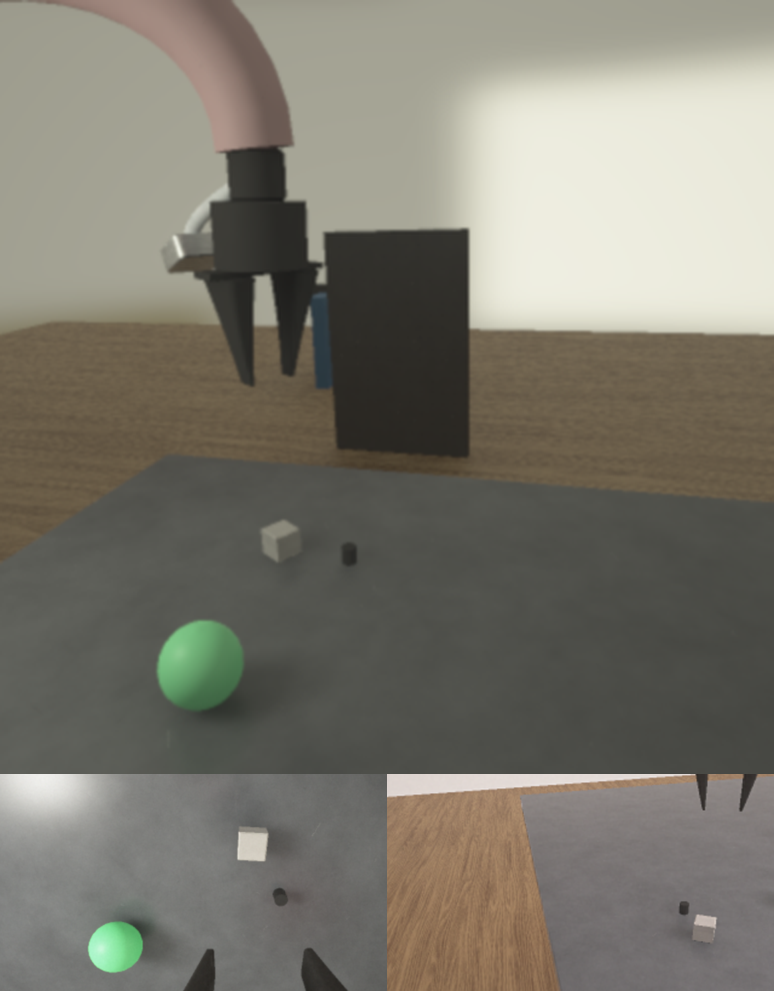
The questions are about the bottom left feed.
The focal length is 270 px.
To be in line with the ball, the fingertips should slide one hundred thirty-five millimetres to the left.
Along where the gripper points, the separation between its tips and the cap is one hundred sixty-one millimetres.
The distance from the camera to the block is two hundred fifty-five millimetres.
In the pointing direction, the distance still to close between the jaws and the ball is one hundred twenty-nine millimetres.
